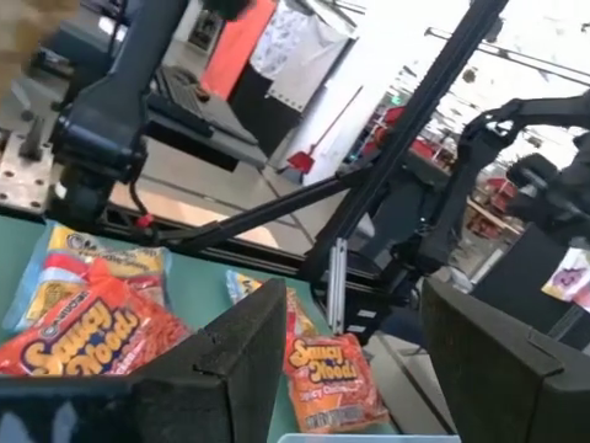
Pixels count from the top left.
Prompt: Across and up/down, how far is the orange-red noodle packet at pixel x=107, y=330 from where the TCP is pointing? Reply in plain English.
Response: Correction is 17.7 cm to the left and 12.8 cm down.

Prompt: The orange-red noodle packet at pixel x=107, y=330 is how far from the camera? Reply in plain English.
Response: Maybe 31.1 cm.

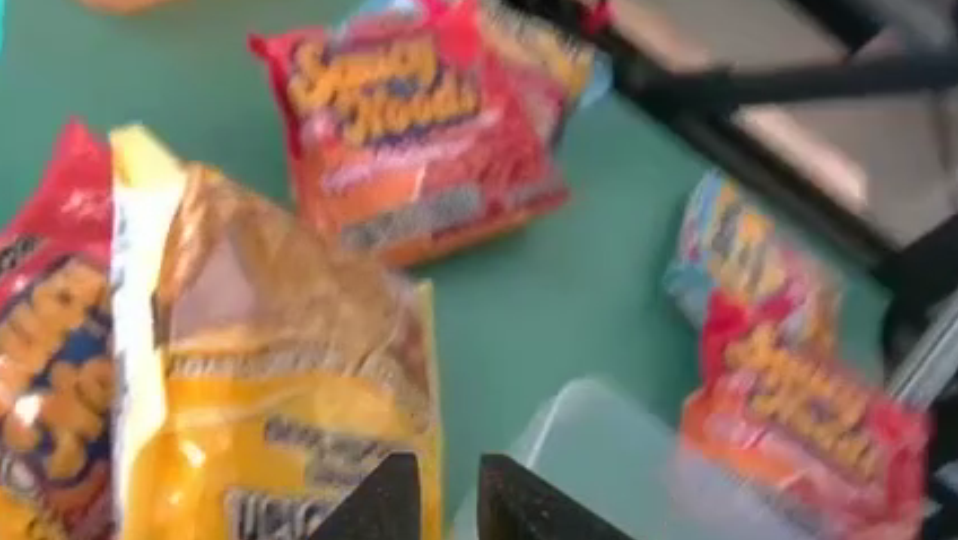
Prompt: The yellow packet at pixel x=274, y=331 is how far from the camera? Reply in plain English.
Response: Maybe 19.4 cm.

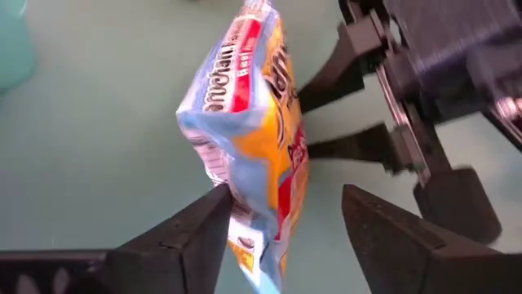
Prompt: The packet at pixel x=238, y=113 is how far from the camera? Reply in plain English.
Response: Maybe 8.7 cm.

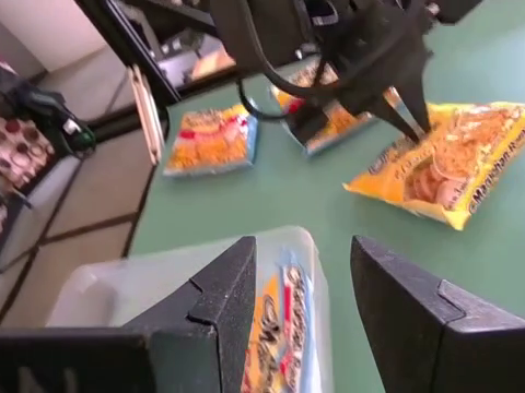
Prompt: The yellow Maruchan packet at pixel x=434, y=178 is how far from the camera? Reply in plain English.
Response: Maybe 29.2 cm.

